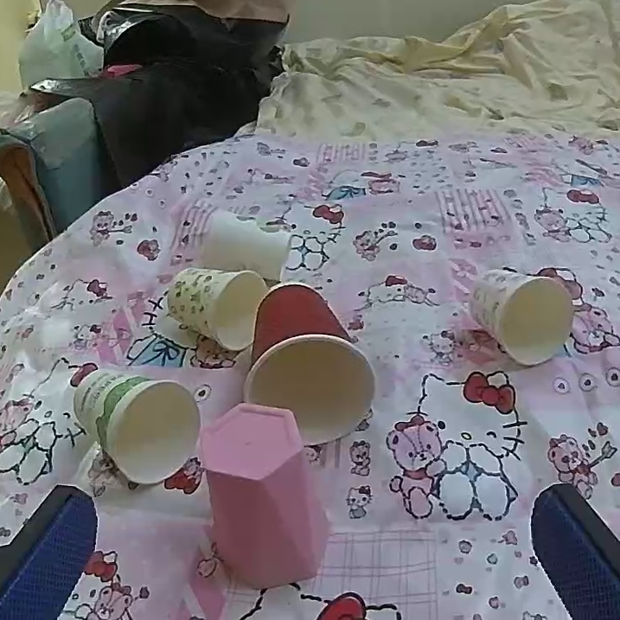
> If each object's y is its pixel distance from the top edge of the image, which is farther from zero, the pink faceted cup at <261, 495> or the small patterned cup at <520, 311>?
the pink faceted cup
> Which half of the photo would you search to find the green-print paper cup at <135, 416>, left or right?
left
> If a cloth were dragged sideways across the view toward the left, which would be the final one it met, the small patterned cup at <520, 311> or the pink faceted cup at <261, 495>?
the pink faceted cup
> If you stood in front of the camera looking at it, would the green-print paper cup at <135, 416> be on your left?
no
